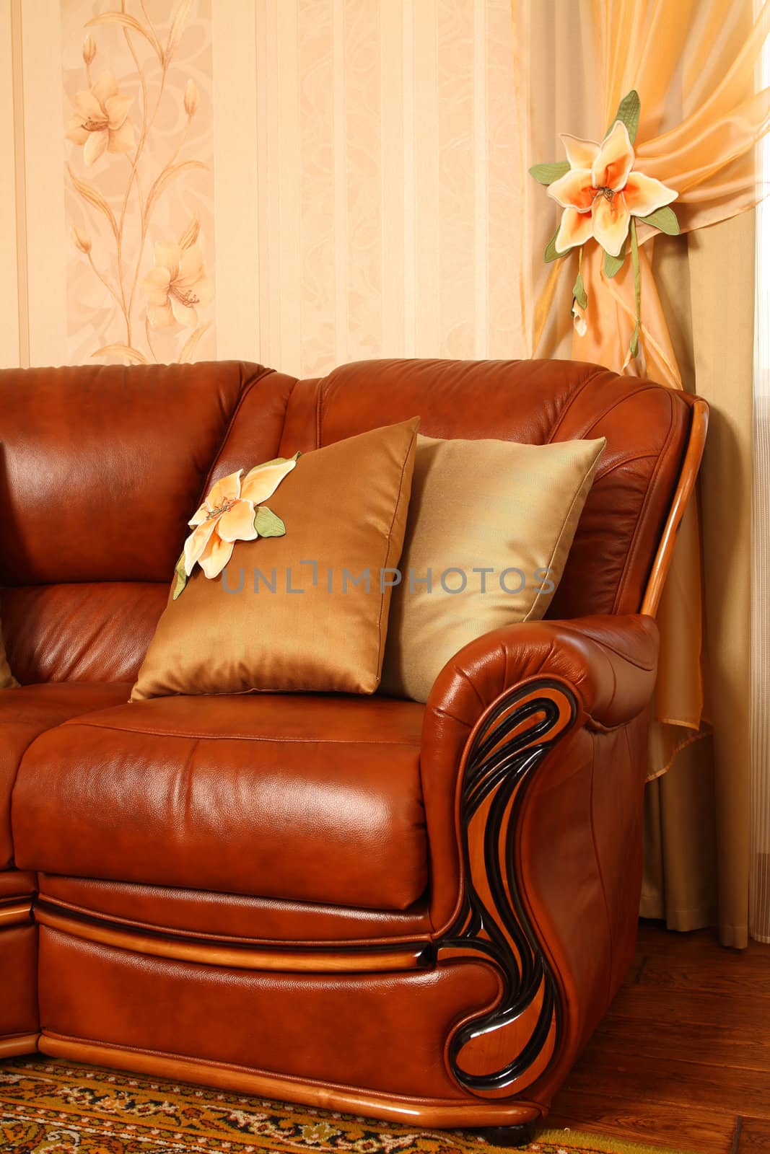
Q1. From the camera, how far is the leather seat cushion at (234, 799)?
A1. 213 cm

Q2. Quick check: the gold brown throw pillow at (291, 577) wider than 62 cm?
A2. no

Q3. Determine whether the sofa armrest at (538, 834) is narrower than 12 cm.
A3. no

Q4. Measure how far the sofa armrest at (538, 834) and the beige drape at (717, 761) are from each other.
A4. 92 cm

Q5. Looking at this picture, how long is the gold brown throw pillow at (291, 577)?
A5. 61 cm

Q6. What's the distance to the gold brown throw pillow at (291, 577) from the camera position?
A6. 244 cm

